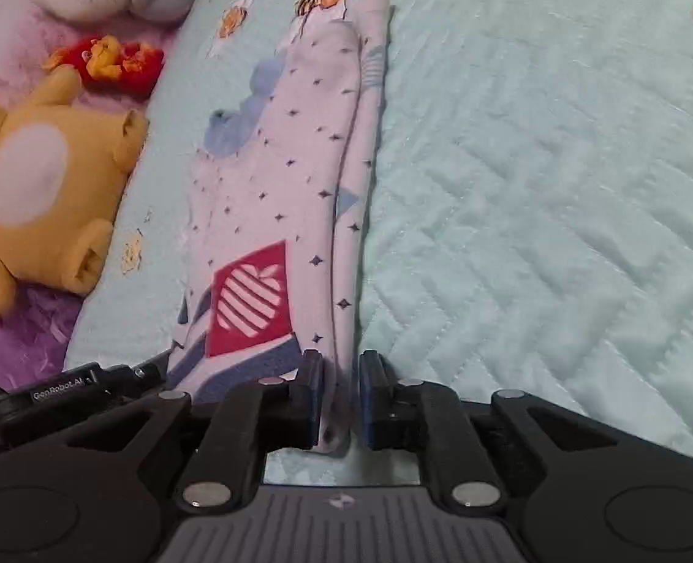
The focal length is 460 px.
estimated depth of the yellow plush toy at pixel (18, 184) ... 28.7 inches
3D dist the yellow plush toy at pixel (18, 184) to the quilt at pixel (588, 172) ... 38.1 inches
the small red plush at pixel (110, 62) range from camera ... 39.6 inches
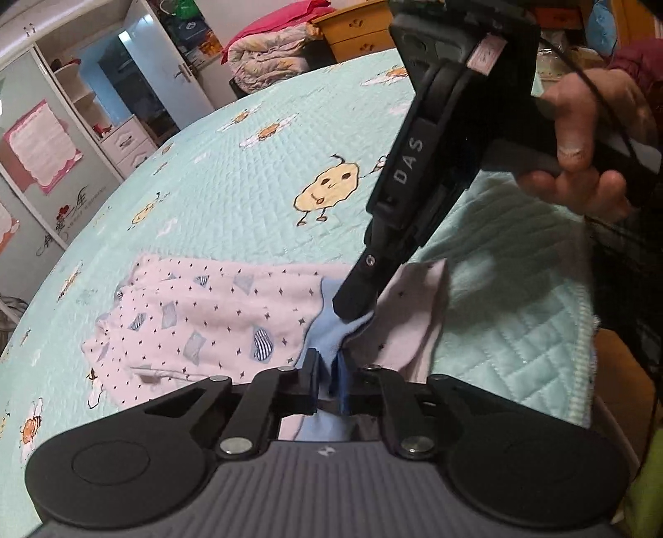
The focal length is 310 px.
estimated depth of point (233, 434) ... 2.5 inches
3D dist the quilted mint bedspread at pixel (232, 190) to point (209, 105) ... 100.5 inches
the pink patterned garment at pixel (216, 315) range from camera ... 9.7 inches
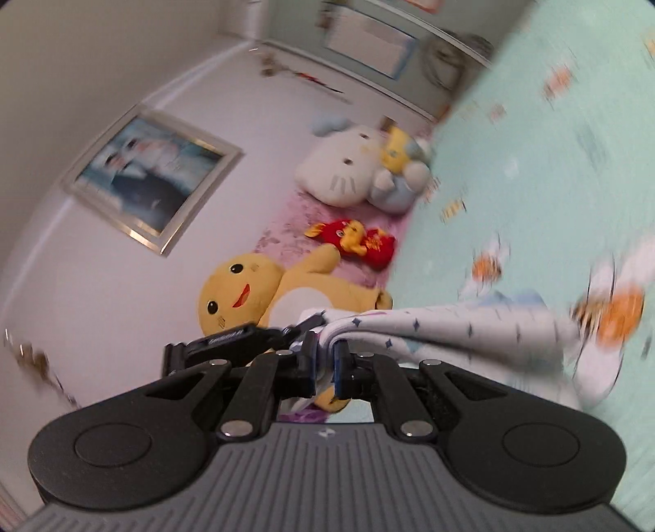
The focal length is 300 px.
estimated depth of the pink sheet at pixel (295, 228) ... 52.4 inches
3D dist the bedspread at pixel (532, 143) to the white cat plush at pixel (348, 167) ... 34.2 inches
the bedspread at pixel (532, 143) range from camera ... 17.6 inches
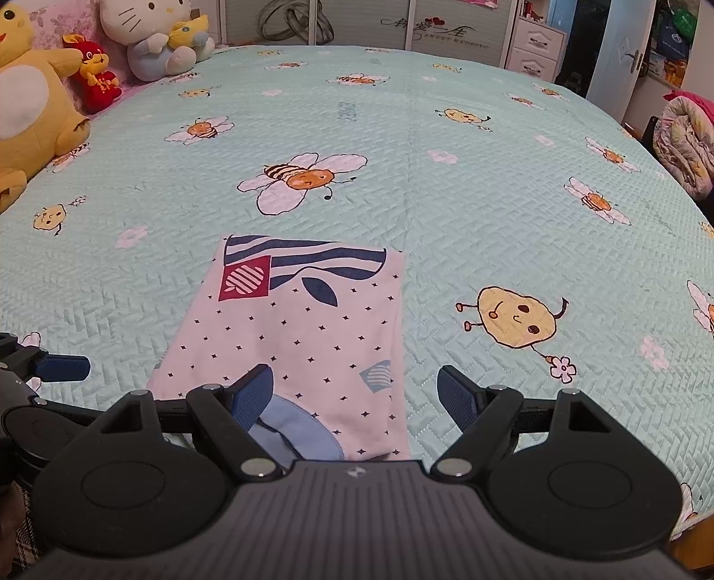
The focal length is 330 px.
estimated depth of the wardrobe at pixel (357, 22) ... 69.4 inches
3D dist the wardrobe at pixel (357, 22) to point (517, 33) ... 44.7 inches
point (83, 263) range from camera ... 13.1 inches
